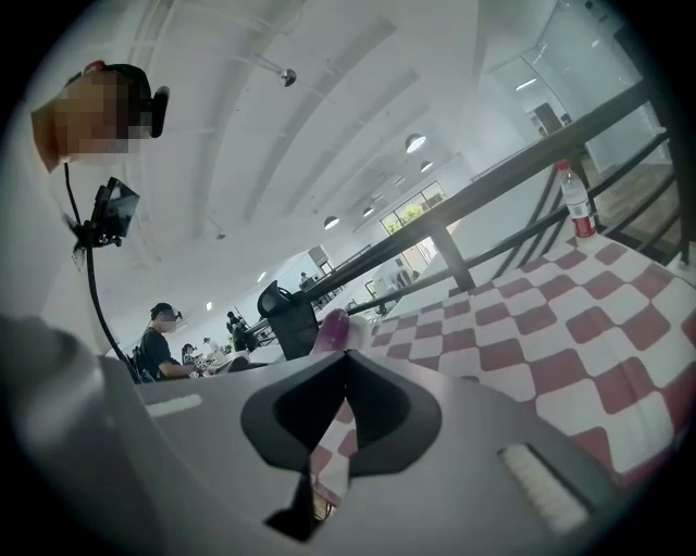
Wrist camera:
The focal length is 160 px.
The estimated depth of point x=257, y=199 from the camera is 3.76 metres.
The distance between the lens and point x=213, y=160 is 2.03 metres.
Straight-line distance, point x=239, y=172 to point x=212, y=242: 2.16 metres.
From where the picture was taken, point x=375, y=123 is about 3.31 metres away.
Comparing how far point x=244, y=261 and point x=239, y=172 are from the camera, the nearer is point x=239, y=172.
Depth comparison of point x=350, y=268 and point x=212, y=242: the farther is point x=212, y=242.
